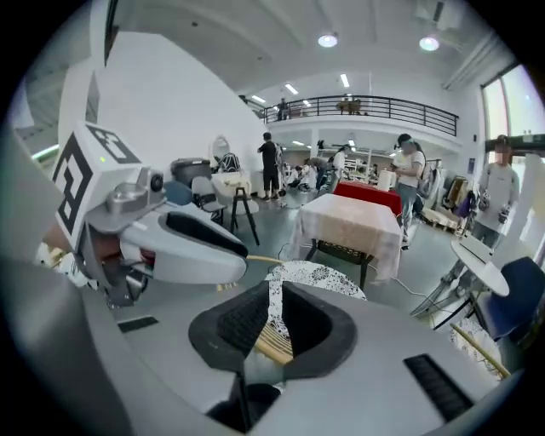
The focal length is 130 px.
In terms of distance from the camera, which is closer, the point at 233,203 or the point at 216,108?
the point at 233,203

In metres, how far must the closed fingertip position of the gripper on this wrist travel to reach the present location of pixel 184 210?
0.117

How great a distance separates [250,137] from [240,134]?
0.396 meters

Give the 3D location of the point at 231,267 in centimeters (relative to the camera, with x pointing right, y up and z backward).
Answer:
(-3.6, -4.0, -9.7)

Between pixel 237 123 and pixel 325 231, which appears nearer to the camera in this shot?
pixel 325 231

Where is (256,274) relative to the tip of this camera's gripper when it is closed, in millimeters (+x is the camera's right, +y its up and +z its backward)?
(-167, -472, -1026)

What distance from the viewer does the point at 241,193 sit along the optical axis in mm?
1724

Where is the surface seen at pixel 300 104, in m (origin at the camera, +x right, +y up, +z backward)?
(1.003, 4.629, -4.139)

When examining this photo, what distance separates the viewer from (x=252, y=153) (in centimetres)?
337.9

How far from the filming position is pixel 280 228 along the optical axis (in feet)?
6.672

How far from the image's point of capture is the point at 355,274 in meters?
1.067

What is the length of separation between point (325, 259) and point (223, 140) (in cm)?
304.6

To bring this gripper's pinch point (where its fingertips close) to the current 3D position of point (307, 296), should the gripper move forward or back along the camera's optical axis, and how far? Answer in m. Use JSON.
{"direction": "back", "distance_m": 0.029}

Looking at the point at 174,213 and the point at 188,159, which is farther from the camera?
the point at 188,159

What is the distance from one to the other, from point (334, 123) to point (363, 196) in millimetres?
4132

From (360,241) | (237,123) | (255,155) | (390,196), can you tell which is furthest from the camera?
(255,155)

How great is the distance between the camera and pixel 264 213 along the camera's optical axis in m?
2.571

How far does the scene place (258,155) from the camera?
359.8 cm

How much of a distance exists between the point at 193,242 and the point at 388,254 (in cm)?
84.8

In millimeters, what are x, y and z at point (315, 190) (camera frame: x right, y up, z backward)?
(1496, 1050, -4609)

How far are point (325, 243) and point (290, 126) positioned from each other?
5.237 meters

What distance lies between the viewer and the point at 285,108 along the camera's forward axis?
4419 millimetres

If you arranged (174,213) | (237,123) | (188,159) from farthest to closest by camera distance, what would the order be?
(237,123) > (188,159) > (174,213)

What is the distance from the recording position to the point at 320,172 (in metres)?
4.257

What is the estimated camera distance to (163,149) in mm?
1514

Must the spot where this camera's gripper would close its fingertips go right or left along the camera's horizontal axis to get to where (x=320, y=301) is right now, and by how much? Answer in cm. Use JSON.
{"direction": "right", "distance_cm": 3.5}

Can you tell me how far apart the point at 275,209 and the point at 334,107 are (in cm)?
458.4
